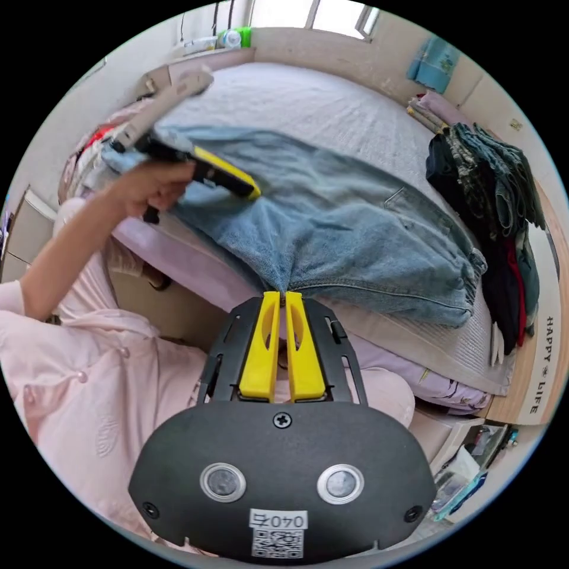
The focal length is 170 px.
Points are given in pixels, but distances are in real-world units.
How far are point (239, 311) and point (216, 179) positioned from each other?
5.98 inches

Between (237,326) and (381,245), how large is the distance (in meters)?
0.171

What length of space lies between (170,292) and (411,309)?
0.787m

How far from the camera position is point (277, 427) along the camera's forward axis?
0.042 metres

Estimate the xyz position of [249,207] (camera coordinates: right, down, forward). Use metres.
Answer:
(-0.045, -0.103, 0.189)

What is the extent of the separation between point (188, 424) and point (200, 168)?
7.85 inches

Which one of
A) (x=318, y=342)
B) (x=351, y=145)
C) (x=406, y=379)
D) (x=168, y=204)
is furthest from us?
(x=351, y=145)

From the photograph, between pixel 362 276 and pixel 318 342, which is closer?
pixel 318 342

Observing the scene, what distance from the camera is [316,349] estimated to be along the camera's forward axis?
0.250ft

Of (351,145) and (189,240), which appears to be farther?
(351,145)

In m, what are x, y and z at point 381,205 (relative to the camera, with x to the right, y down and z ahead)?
(0.137, -0.121, 0.199)

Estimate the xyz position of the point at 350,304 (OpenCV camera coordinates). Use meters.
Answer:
(0.081, 0.017, 0.199)

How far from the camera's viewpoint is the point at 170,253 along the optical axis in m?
0.198

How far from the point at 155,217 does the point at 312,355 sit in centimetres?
24.2

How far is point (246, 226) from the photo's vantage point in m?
0.177

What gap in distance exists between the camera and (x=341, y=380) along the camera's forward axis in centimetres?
6.1

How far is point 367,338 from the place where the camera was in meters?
0.198

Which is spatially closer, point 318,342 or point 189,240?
point 318,342

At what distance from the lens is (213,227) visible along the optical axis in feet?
0.593

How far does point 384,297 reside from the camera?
16.9cm

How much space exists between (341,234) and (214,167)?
15.6cm

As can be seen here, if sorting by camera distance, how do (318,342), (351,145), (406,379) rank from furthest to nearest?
(351,145)
(406,379)
(318,342)

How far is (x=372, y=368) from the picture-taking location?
0.197 metres
